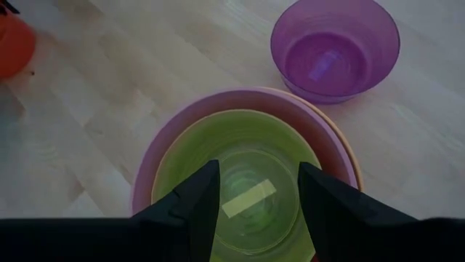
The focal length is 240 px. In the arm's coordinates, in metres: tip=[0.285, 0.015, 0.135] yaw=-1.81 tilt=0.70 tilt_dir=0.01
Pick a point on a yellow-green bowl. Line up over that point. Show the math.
Yellow-green bowl: at (240, 175)
Where the gripper would land: (268, 187)
Error right in the picture ≈ -0.022 m
Error up in the picture ≈ 0.010 m
Picture right, in the arm's axes = (cos(yaw), sin(yaw)) = (cos(-1.81), sin(-1.81)) = (-0.237, -0.972)
Picture up, in the arm's axes = (-sin(yaw), cos(yaw)) = (0.972, -0.237)
Move = error right * picture right + error up * picture up = -0.022 * (-0.237, -0.972) + 0.010 * (0.972, -0.237) = (0.015, 0.019) m
Goal = tip + move = (0.285, 0.015) + (0.015, 0.019) = (0.300, 0.034) m
Length of the move = sqrt(0.015^2 + 0.019^2) = 0.024 m
Already lined up (within 0.02 m)? 0.024 >= 0.02, so no
